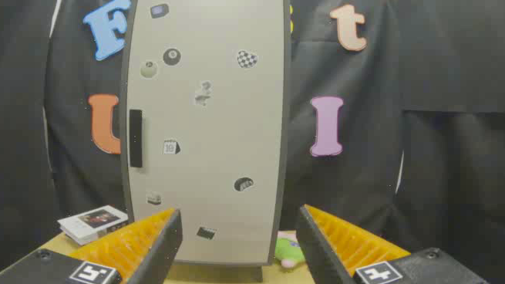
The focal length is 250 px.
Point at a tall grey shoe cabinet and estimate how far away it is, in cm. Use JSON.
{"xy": [207, 118], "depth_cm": 58.5}
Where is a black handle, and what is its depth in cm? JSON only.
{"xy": [135, 139], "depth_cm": 57.5}
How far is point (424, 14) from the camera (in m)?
0.898
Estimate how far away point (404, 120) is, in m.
1.152
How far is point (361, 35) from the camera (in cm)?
116.0
